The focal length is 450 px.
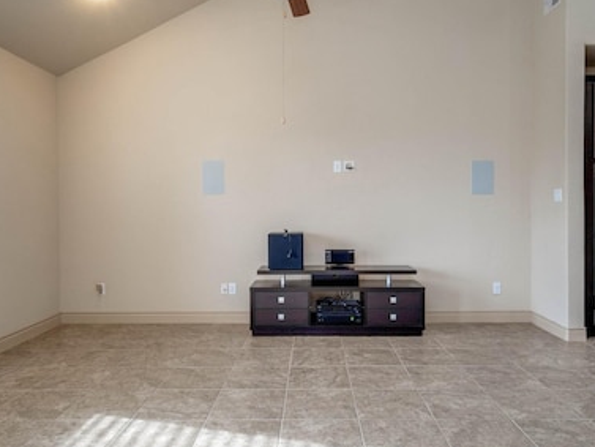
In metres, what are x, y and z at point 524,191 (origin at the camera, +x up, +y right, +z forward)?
(0.35, 2.47, 4.78)

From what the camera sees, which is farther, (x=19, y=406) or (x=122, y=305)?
(x=122, y=305)

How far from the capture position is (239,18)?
4.75 metres

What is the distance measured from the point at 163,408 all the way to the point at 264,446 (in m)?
0.84

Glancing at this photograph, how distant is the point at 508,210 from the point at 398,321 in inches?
68.1

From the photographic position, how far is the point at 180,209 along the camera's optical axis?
4909 millimetres

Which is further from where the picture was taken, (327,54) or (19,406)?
(327,54)

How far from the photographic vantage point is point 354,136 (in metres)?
4.81

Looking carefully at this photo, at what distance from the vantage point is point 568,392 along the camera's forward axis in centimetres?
306

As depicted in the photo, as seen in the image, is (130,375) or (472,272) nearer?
(130,375)

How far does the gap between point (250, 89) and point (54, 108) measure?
7.03ft

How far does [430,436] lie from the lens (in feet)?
8.15

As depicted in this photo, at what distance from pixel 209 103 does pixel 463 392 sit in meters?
3.67

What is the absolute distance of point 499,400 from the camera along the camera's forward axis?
9.66ft

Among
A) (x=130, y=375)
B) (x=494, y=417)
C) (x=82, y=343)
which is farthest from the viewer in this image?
(x=82, y=343)

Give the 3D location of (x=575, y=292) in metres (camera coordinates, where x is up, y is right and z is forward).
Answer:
(-0.63, 2.56, 4.10)

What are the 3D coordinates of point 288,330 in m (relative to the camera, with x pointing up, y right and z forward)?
(-1.05, -0.09, 4.51)

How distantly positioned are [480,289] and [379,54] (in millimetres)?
2780

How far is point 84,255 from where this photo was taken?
4.99 meters

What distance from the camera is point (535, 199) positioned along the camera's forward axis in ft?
15.3

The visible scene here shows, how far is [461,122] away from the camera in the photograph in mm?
4759

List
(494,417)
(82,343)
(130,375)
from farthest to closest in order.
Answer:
(82,343) > (130,375) > (494,417)

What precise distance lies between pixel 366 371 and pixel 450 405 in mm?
749
